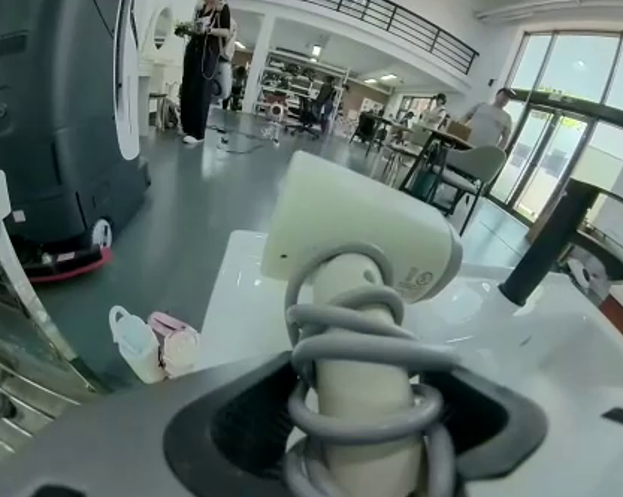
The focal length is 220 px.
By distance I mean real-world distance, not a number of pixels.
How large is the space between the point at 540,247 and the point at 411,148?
2582 millimetres

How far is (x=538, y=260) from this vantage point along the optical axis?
19.4 centimetres

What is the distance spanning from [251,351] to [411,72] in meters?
7.00

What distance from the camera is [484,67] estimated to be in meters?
3.79

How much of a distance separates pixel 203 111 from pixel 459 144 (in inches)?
96.64

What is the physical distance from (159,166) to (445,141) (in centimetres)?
241.8

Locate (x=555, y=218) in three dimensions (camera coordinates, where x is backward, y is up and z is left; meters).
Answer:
(-0.173, 0.036, -0.289)

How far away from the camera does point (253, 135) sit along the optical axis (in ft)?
9.59

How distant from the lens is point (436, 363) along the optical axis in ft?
0.22

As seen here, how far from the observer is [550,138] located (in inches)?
99.72

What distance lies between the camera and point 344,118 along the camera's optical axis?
5.34m

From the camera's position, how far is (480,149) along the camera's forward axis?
1193 millimetres

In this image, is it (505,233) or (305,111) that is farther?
(305,111)

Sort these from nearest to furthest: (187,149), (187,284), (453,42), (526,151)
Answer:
1. (187,284)
2. (187,149)
3. (526,151)
4. (453,42)

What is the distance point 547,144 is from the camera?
2.61 meters

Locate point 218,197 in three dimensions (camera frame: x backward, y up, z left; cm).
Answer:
(-128.9, 28.9, 54.3)

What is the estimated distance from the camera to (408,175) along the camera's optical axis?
221.5cm

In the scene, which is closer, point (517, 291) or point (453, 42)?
point (517, 291)

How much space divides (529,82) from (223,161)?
20.359 feet

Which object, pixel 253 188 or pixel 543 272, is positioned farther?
pixel 253 188

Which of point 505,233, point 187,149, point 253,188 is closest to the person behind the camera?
point 253,188

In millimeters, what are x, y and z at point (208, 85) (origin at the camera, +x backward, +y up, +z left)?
(-1864, 1538, 1057)

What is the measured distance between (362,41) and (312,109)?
267.3 cm
